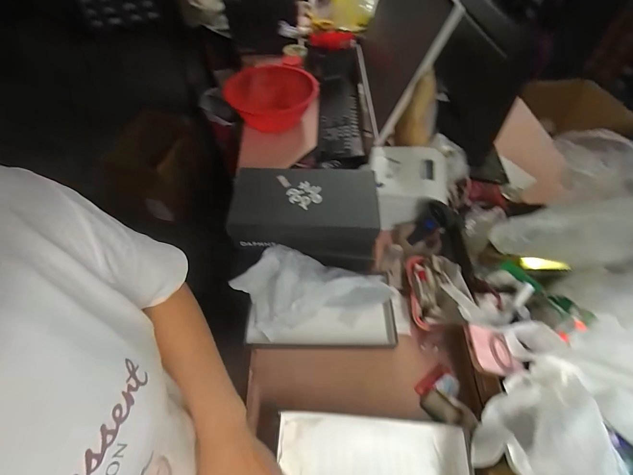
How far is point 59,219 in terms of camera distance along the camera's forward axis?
22.1 cm

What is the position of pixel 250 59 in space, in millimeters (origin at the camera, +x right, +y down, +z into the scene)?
(-288, -775, 1358)

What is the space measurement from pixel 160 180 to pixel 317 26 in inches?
44.57

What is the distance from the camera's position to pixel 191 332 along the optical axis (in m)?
0.369

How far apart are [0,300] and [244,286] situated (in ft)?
1.518

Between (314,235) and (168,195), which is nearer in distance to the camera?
(314,235)

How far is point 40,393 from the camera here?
0.182 m

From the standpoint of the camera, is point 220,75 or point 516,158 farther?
point 220,75

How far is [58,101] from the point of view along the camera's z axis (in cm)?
164.2

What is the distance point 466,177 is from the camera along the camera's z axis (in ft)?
2.838

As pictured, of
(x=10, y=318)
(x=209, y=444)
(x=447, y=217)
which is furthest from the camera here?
(x=447, y=217)

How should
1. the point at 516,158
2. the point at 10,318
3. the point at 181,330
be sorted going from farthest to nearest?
the point at 516,158
the point at 181,330
the point at 10,318

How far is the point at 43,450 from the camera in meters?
0.179

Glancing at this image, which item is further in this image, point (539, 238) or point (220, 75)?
point (220, 75)

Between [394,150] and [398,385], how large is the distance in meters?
0.548

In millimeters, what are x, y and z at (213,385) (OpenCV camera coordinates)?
(-113, 163, 343)

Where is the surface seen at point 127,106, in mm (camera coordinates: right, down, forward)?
(-968, -668, 1597)

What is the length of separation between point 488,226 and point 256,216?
45.3cm

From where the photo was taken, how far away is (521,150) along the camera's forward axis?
115.1cm

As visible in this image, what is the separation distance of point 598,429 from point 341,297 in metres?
0.387

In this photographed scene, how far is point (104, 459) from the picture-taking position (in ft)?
0.691

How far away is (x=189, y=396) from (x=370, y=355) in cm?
39.7

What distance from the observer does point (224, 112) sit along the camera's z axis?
133.9 centimetres
